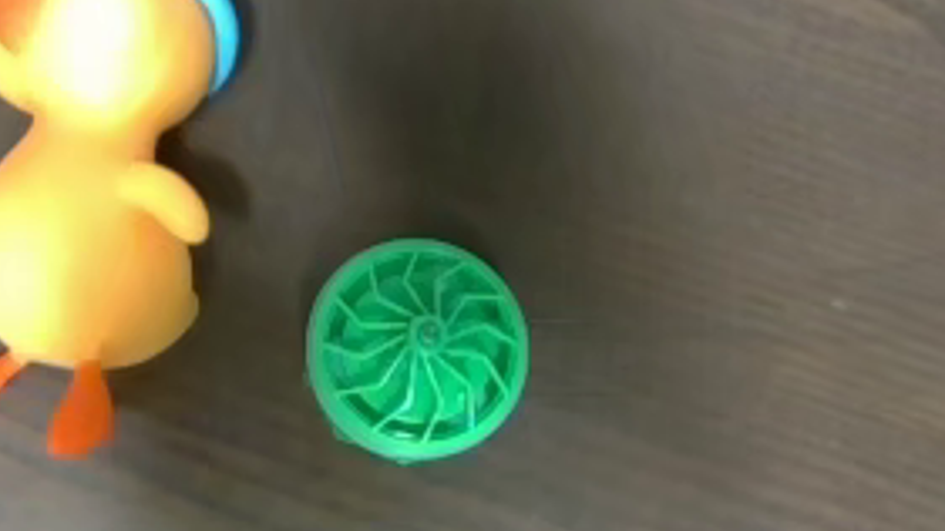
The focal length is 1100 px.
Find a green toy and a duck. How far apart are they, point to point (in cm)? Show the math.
Green toy: at (418, 320), depth: about 24.9 cm
Duck: at (109, 31), depth: about 23.6 cm
Gap across the image: about 9.2 cm
Depth gap = 24.9 - 23.6 = 1.3 cm
Total distance = sqrt(gap across the image^2 + depth gap^2) = sqrt(9.2^2 + 1.3^2) = 9.3 cm
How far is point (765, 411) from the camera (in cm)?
28.4
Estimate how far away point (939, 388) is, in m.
0.289
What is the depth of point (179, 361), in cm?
27.3
